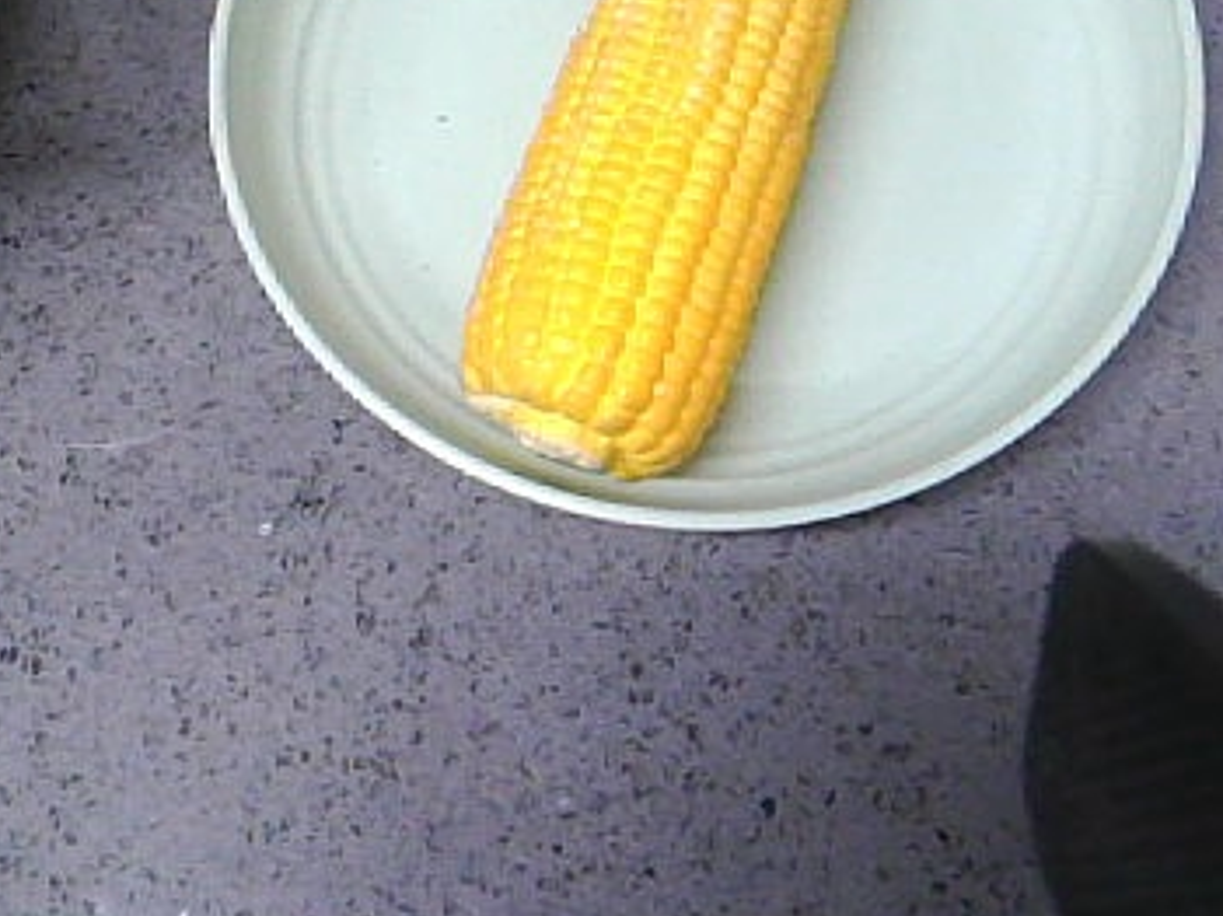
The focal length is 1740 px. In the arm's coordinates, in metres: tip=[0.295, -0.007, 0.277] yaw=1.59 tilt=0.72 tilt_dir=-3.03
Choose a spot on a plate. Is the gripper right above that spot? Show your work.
Plate: pixel (983, 229)
Spot straight below the gripper: (579, 797)
Gap right in the image ≈ 0.081 m
Gap up in the image ≈ 0.109 m
Image right, in the arm's axes = (cos(yaw), sin(yaw)) = (cos(1.59), sin(1.59)) = (-0.019, 1.000)
Image up, in the arm's axes = (-sin(yaw), cos(yaw)) = (-1.000, -0.019)
Move = gap right * image right + gap up * image up = 0.081 * (-0.019, 1.000) + 0.109 * (-1.000, -0.019) = (-0.111, 0.079) m
New position = tip + move = (0.295, -0.007) + (-0.111, 0.079) = (0.184, 0.072) m
Length of the move = sqrt((-0.111)^2 + 0.079^2) = 0.136 m
Lined up (within 0.02 m)? 0.136 >= 0.02, so no
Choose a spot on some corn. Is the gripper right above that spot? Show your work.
Corn: pixel (609, 316)
Spot straight below the gripper: (579, 797)
Gap right in the image ≈ 0.006 m
Gap up in the image ≈ 0.078 m
Image right, in the arm's axes = (cos(yaw), sin(yaw)) = (cos(1.59), sin(1.59)) = (-0.019, 1.000)
Image up, in the arm's axes = (-sin(yaw), cos(yaw)) = (-1.000, -0.019)
Move = gap right * image right + gap up * image up = 0.006 * (-0.019, 1.000) + 0.078 * (-1.000, -0.019) = (-0.078, 0.005) m
New position = tip + move = (0.295, -0.007) + (-0.078, 0.005) = (0.217, -0.002) m
Length of the move = sqrt((-0.078)^2 + 0.005^2) = 0.078 m
Lined up (within 0.02 m)? 0.078 >= 0.02, so no
